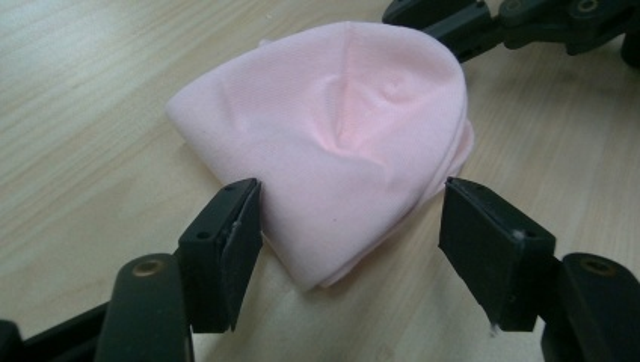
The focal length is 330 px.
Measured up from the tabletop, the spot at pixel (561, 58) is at 0 centimetres.
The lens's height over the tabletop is 12 centimetres.
